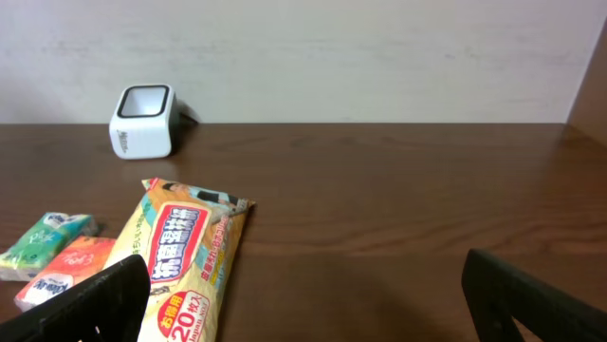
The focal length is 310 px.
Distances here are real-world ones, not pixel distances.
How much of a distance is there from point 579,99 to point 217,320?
0.731 m

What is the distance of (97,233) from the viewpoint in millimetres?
341

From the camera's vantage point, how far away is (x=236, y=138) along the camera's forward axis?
0.547 m

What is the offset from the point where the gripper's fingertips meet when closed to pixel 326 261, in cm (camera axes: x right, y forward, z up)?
(2.6, 21.0, -5.6)

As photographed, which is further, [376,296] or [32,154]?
[32,154]

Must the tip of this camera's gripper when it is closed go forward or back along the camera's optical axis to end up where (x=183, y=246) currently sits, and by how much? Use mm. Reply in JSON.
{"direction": "forward", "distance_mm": 161}

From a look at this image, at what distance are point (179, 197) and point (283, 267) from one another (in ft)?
0.415

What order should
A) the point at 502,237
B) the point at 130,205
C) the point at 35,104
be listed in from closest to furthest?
the point at 502,237 < the point at 130,205 < the point at 35,104

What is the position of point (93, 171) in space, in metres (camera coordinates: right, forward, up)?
(-0.309, 0.455, -0.003)

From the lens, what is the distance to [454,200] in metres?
0.388

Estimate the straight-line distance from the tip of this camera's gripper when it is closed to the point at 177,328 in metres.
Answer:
0.162

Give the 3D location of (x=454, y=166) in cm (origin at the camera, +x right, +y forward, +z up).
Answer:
(23.1, 45.9, 0.4)

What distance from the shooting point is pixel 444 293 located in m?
0.273

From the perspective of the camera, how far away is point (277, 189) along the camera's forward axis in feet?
1.355

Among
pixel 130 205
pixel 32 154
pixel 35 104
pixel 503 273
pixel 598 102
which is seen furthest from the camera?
pixel 35 104

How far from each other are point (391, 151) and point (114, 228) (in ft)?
1.321

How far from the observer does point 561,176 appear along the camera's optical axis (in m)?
0.437

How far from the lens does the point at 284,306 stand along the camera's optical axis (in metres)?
0.263

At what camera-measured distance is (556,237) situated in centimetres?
33.2

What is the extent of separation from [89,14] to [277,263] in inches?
20.63

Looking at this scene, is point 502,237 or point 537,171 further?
point 537,171

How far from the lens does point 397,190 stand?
16.09 inches

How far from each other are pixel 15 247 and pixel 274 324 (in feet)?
0.817

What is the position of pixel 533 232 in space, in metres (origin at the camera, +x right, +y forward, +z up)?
(0.258, 0.338, -0.069)

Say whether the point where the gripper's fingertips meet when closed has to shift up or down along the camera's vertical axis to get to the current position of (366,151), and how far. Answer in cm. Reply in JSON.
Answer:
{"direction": "up", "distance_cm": 6.4}

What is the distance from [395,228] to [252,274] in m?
0.165

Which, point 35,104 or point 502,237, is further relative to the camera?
point 35,104
